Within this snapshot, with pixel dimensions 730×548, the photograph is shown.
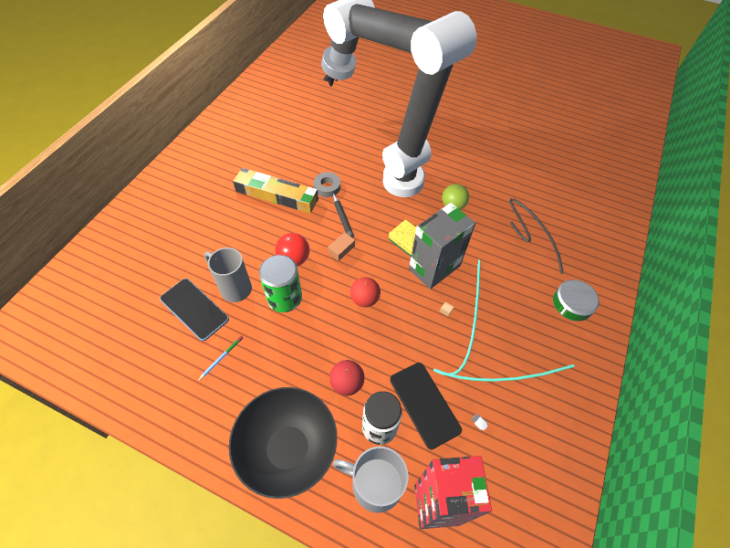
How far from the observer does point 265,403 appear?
83.3cm

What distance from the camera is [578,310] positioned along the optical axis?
0.953m

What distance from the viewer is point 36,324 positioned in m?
0.946

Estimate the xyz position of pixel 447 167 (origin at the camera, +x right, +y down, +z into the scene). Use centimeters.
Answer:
(21.3, -27.5, 121.2)

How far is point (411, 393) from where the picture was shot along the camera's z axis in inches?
34.64

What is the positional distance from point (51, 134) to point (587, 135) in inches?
89.91

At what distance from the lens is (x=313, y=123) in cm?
129.0

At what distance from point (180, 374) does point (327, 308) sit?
31.1cm

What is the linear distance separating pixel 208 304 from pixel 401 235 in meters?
0.441

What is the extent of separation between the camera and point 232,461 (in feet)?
2.483

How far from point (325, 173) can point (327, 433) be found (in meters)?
0.633

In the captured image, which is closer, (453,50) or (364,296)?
(453,50)

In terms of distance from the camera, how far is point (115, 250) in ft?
3.435

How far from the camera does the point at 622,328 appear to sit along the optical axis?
973 mm

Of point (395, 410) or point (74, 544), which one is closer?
point (395, 410)

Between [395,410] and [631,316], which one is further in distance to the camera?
[631,316]

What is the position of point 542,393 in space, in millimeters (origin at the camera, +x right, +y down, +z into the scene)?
(338, 227, 894)
